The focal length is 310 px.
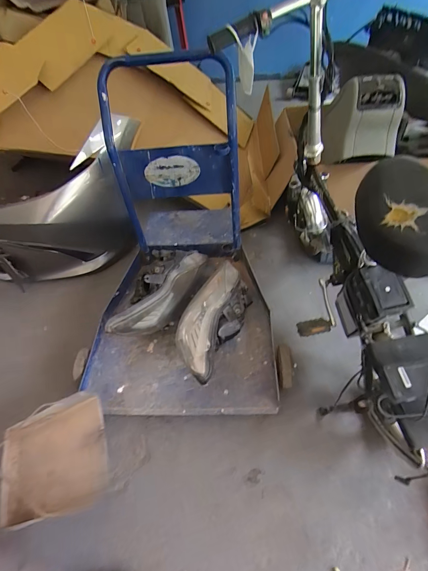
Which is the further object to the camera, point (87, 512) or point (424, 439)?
point (87, 512)

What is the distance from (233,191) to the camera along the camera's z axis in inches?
45.96

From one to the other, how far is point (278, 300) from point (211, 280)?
34.5 cm

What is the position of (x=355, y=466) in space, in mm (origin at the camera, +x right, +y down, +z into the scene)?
(427, 545, 941)

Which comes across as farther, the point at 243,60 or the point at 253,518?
the point at 253,518

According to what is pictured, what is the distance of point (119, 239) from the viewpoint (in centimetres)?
155.5

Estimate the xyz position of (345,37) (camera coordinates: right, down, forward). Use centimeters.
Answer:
(93.0, -176.3, 222.1)

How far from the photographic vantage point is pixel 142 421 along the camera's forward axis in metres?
1.046

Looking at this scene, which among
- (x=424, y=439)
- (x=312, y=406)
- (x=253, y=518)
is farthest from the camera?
(x=312, y=406)

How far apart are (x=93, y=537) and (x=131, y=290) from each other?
0.817 meters

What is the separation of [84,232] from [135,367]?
0.679 m

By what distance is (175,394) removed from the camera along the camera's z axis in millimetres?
1069

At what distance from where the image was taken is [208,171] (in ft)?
3.737

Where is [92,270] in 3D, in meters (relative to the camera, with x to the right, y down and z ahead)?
(-0.609, -0.073, 1.568)

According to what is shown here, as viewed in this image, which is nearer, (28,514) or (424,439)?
(424,439)

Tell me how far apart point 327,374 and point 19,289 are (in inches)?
58.48

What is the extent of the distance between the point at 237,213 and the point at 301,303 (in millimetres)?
492

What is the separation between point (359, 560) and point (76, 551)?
75.1 cm

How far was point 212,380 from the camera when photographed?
1.085 meters

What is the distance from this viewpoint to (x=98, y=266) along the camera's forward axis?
156.7cm

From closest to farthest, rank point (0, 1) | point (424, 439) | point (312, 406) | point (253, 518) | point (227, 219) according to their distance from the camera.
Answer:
point (424, 439)
point (253, 518)
point (312, 406)
point (227, 219)
point (0, 1)

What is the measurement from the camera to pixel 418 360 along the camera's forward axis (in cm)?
65.8

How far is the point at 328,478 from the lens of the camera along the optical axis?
934 mm
